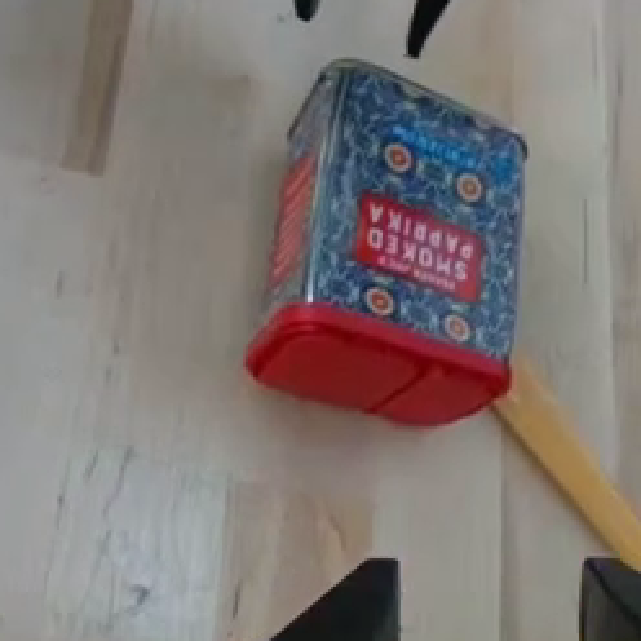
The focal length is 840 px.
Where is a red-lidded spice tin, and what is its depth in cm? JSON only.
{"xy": [381, 342], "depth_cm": 20.7}
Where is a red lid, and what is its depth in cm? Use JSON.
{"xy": [329, 355], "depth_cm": 21.0}
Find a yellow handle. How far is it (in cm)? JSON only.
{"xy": [531, 412], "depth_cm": 27.3}
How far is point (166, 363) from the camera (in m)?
0.228
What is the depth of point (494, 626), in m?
0.255
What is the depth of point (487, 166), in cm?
23.6
